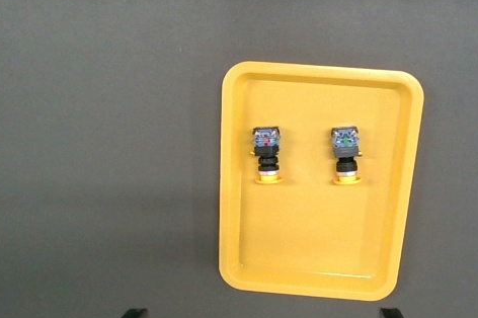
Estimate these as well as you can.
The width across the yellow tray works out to 26.3 centimeters.
